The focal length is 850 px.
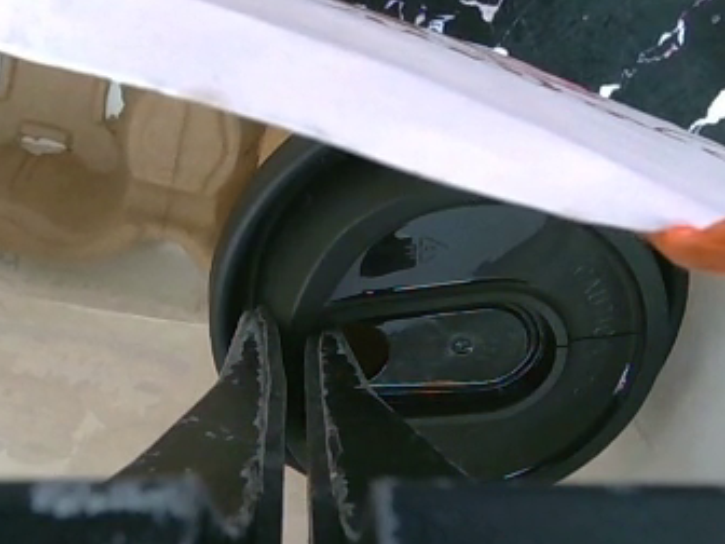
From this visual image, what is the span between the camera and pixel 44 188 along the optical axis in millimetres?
283

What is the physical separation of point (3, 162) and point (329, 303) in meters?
0.20

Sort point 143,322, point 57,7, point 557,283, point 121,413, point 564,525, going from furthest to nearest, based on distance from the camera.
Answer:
1. point 143,322
2. point 121,413
3. point 557,283
4. point 57,7
5. point 564,525

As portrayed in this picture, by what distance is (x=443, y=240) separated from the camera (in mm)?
136

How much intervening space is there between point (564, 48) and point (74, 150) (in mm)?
189

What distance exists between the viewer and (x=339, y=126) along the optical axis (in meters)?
0.08

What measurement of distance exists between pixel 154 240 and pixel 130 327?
0.04m

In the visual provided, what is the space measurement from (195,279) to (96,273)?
0.113ft

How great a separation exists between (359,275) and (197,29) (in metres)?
0.07

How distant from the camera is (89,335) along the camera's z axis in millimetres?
242

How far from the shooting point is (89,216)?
0.28 metres

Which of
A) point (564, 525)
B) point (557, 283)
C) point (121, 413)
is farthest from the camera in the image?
point (121, 413)

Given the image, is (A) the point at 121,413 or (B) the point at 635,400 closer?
(B) the point at 635,400

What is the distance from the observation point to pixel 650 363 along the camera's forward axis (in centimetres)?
14.9

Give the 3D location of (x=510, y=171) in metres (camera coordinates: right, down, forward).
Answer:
(0.014, -0.009, 0.079)

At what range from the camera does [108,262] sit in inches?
10.87

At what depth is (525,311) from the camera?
0.476ft

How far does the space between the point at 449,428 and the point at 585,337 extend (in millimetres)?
28

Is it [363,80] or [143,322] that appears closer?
[363,80]

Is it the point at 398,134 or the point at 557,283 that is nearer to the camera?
the point at 398,134

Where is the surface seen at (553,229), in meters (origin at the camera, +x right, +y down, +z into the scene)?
(0.030, -0.007, 0.137)

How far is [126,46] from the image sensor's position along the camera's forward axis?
75 millimetres

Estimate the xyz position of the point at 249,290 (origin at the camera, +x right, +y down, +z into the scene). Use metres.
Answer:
(-0.019, 0.003, 0.142)
